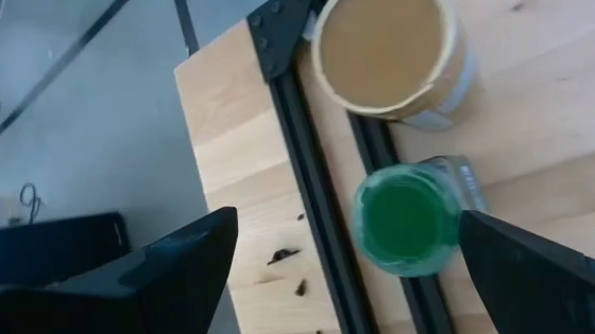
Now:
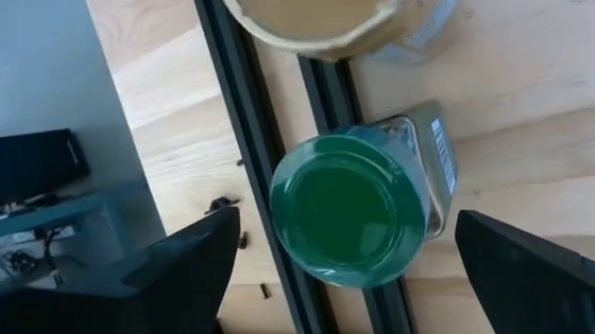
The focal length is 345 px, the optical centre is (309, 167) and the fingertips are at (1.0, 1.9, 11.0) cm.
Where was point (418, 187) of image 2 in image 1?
[456, 197]
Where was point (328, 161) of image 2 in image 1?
[390, 183]
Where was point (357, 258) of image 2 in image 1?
[417, 252]
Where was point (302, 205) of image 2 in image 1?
[374, 215]
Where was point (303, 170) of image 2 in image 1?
[371, 192]
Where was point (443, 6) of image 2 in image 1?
[462, 85]
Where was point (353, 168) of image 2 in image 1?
[409, 185]
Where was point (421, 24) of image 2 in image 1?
[448, 96]
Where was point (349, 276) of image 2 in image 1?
[411, 267]
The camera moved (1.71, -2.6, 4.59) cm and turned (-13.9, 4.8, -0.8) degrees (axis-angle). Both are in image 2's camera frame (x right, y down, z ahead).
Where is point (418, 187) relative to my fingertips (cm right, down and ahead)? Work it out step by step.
In image 1: (456, 197)
Lens distortion: small
Without the rotation = (456, 197) rotated by (13.9, -4.8, 0.8) degrees = (424, 115)
Disparity in y = 115 − 187 = -72 px
Pixels from centre = 115 − 167 = -52 px
Depth = (focal length × move down − pixels from centre × move ahead) ÷ disparity = (345 × (-2.6) − (-52) × 4.59) ÷ (-72) = (-897 − (-238.68)) ÷ (-72) = -658.32 ÷ (-72) = 9.1 cm
Right of the camera = (x − centre x) × depth ÷ focal length = (418 − 309) × 9.1 ÷ 345 = 2.9 cm
Down from the camera = (y − centre y) × depth ÷ focal length = (187 − 167) × 9.1 ÷ 345 = 0.5 cm
Offset = (right, down, depth) − fingertips = (2.9, 0.5, 9.1) − (1.0, 1.9, 11.0) = (1.9, -1.4, -1.9) cm
Between the fingers? no
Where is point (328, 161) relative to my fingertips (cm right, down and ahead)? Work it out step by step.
In image 1: (390, 183)
Lens distortion: small
Without the rotation = (390, 183) rotated by (13.9, -4.8, 0.8) degrees = (361, 100)
Disparity in y = 100 − 161 = -61 px
Pixels from centre = 100 − 167 = -67 px
Depth = (focal length × move down − pixels from centre × move ahead) ÷ disparity = (345 × (-2.6) − (-67) × 4.59) ÷ (-61) = (-897 − (-307.53)) ÷ (-61) = -589.47 ÷ (-61) = 9.7 cm
Right of the camera = (x − centre x) × depth ÷ focal length = (328 − 309) × 9.7 ÷ 345 = 0.5 cm
Down from the camera = (y − centre y) × depth ÷ focal length = (161 − 167) × 9.7 ÷ 345 = -0.2 cm
Offset = (right, down, depth) − fingertips = (0.5, -0.2, 9.7) − (1.0, 1.9, 11.0) = (-0.5, -2.1, -1.3) cm
Between the fingers? no
